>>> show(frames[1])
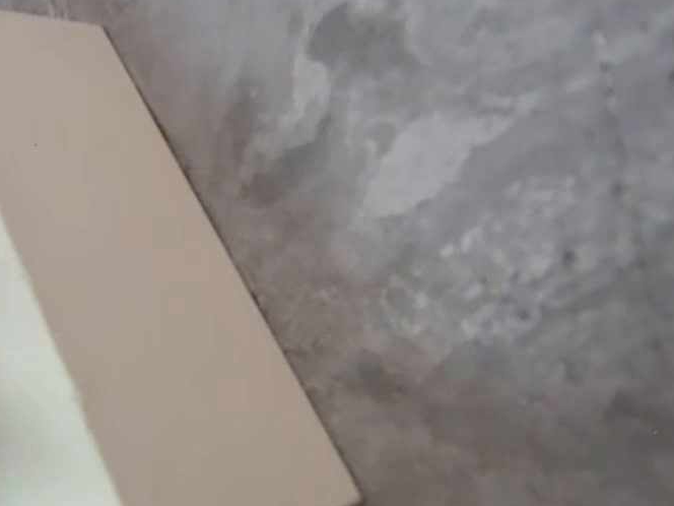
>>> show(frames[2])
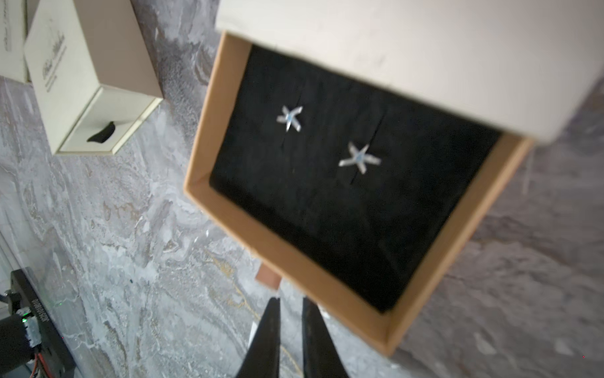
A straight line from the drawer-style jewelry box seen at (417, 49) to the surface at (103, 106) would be 16.3 centimeters long.
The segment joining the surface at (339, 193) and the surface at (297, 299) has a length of 5.6 centimeters.
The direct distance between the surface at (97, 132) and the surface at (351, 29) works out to 17.3 centimeters.
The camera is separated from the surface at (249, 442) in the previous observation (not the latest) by 8.7 centimeters.
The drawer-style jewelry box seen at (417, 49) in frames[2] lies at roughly 5.9 centimeters from the camera.
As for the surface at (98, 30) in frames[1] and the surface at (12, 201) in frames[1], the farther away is the surface at (98, 30) in frames[1].
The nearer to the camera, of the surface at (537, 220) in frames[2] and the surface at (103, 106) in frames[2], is the surface at (537, 220) in frames[2].
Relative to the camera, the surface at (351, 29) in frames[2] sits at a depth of 6.4 centimeters.
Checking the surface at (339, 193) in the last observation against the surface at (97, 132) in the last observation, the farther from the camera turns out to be the surface at (97, 132) in the last observation.
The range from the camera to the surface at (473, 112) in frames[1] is 8.3 centimeters.
